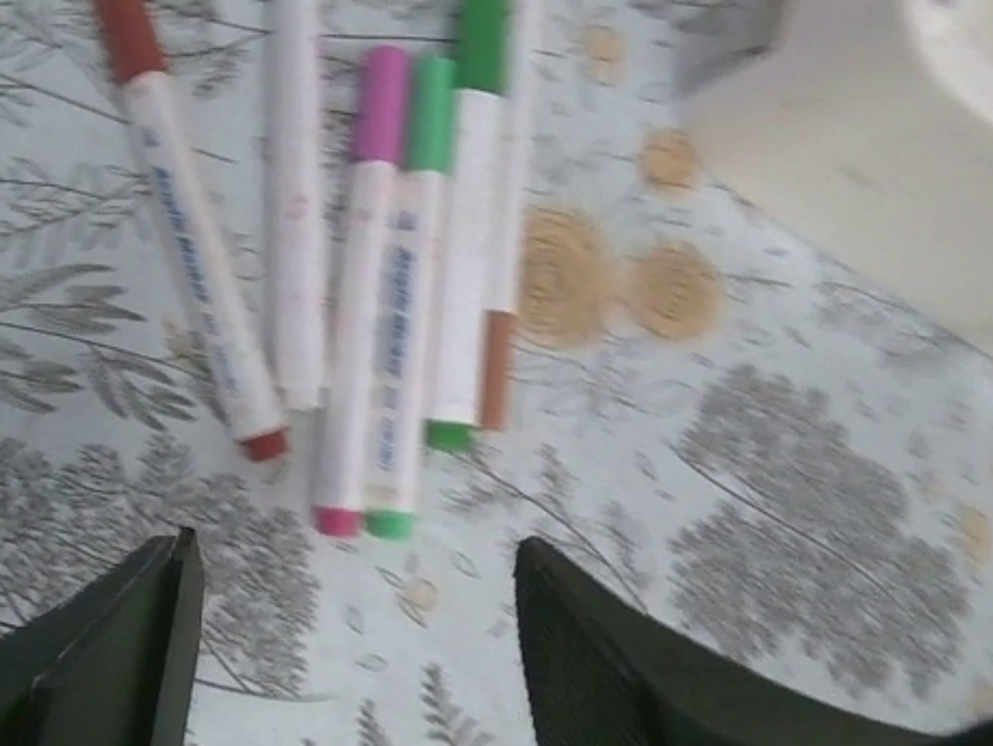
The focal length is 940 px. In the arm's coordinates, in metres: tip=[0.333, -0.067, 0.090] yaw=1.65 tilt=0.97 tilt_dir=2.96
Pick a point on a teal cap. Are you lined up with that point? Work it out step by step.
Teal cap: at (391, 525)
Where the gripper would land if lowered straight down: (238, 522)
Gap right in the image ≈ 0.037 m
Gap up in the image ≈ -0.001 m
Image right, in the arm's axes = (cos(yaw), sin(yaw)) = (cos(1.65), sin(1.65)) = (-0.079, 0.997)
Image up, in the arm's axes = (-sin(yaw), cos(yaw)) = (-0.997, -0.079)
Move = gap right * image right + gap up * image up = 0.037 * (-0.079, 0.997) + (-0.001) * (-0.997, -0.079) = (-0.002, 0.037) m
Goal = tip + move = (0.333, -0.067) + (-0.002, 0.037) = (0.331, -0.030) m
Length of the move = sqrt((-0.002)^2 + 0.037^2) = 0.037 m
Lined up (within 0.02 m)? 0.037 >= 0.02, so no
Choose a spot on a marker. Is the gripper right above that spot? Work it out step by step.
Marker: at (339, 489)
Where the gripper would land if lowered straight down: (238, 522)
Gap right in the image ≈ 0.023 m
Gap up in the image ≈ 0.008 m
Image right, in the arm's axes = (cos(yaw), sin(yaw)) = (cos(1.65), sin(1.65)) = (-0.079, 0.997)
Image up, in the arm's axes = (-sin(yaw), cos(yaw)) = (-0.997, -0.079)
Move = gap right * image right + gap up * image up = 0.023 * (-0.079, 0.997) + 0.008 * (-0.997, -0.079) = (-0.010, 0.022) m
Goal = tip + move = (0.333, -0.067) + (-0.010, 0.022) = (0.323, -0.045) m
Length of the move = sqrt((-0.010)^2 + 0.022^2) = 0.024 m
Lined up (within 0.02 m)? 0.024 >= 0.02, so no
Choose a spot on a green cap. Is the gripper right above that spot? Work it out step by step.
Green cap: at (434, 72)
Where the gripper would land if lowered straight down: (238, 522)
Gap right in the image ≈ 0.047 m
Gap up in the image ≈ 0.114 m
Image right, in the arm's axes = (cos(yaw), sin(yaw)) = (cos(1.65), sin(1.65)) = (-0.079, 0.997)
Image up, in the arm's axes = (-sin(yaw), cos(yaw)) = (-0.997, -0.079)
Move = gap right * image right + gap up * image up = 0.047 * (-0.079, 0.997) + 0.114 * (-0.997, -0.079) = (-0.117, 0.038) m
Goal = tip + move = (0.333, -0.067) + (-0.117, 0.038) = (0.216, -0.029) m
Length of the move = sqrt((-0.117)^2 + 0.038^2) = 0.123 m
Lined up (within 0.02 m)? 0.123 >= 0.02, so no
